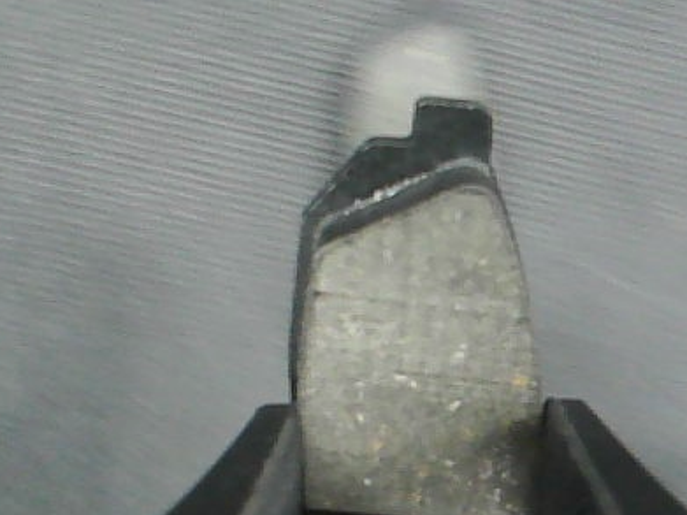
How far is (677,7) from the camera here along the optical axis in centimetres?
23.7

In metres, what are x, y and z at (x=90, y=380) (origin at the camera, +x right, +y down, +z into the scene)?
(-0.068, 0.033, 0.242)

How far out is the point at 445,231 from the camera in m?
0.130

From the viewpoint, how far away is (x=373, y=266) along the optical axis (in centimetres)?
12.9

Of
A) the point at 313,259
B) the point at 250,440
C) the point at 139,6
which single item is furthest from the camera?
the point at 139,6

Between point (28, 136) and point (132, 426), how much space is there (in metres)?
0.082

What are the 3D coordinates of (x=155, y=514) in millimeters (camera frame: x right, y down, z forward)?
(-51, 70, 244)

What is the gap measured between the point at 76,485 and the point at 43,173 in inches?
3.33

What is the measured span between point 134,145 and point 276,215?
42 millimetres

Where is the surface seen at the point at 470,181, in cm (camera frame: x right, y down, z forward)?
(1.9, -1.2, 13.2)

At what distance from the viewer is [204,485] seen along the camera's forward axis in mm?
94

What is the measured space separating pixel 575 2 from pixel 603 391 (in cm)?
11.0

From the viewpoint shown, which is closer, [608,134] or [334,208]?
[334,208]

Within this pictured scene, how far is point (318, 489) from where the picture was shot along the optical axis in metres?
0.127

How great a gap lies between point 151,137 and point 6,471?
0.098m

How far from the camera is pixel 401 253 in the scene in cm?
12.9

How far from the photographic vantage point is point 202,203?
23.9cm

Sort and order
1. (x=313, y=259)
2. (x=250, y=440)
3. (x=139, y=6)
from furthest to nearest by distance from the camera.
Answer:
(x=139, y=6) → (x=313, y=259) → (x=250, y=440)

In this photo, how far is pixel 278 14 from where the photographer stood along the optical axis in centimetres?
23.6

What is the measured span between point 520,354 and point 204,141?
0.136 m

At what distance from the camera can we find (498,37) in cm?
23.7

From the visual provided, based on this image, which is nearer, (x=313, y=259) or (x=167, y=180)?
(x=313, y=259)

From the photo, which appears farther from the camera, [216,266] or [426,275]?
[216,266]
